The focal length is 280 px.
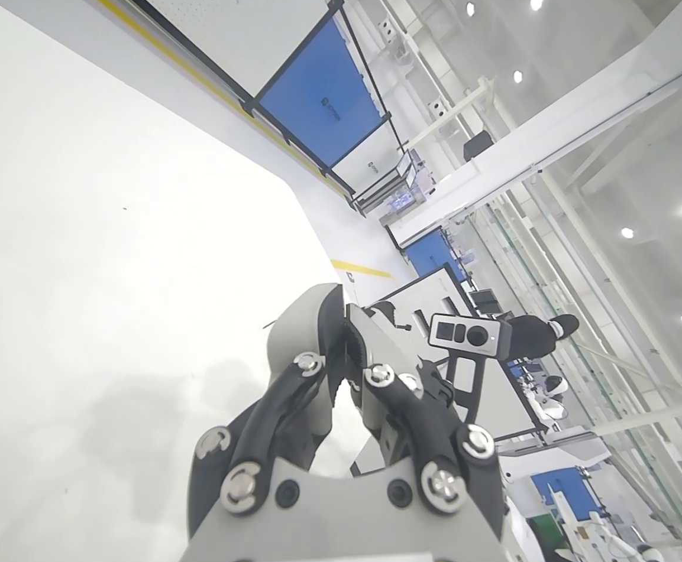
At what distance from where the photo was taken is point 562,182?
344.4cm

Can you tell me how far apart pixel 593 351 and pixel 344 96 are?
4.52 meters

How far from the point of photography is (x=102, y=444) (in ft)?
0.53

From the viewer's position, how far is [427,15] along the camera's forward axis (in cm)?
400.9

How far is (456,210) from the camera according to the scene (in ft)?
9.33

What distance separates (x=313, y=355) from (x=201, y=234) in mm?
302

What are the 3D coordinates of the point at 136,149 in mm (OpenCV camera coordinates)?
(-232, -149, 316)

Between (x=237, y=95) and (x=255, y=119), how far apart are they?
0.20 meters

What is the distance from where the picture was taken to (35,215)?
0.20 m

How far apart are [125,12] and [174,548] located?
2.47 metres

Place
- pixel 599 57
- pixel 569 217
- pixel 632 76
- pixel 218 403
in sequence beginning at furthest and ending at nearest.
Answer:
pixel 569 217 > pixel 599 57 > pixel 632 76 > pixel 218 403

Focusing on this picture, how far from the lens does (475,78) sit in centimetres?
384.4

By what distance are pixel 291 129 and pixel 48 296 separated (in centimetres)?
269.0

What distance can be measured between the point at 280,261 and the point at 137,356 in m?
0.28

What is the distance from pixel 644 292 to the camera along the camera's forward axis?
3052mm

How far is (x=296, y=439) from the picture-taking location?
8.1 cm

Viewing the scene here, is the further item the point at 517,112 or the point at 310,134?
the point at 517,112

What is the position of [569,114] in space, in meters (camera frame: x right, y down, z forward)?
(1.768, -1.296, 2.142)

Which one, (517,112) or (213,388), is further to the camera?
(517,112)

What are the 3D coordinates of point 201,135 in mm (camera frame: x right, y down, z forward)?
(-220, -230, 445)

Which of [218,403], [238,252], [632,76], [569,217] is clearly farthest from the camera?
[569,217]

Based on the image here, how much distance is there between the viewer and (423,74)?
3.91 m

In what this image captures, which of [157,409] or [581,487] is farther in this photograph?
[581,487]
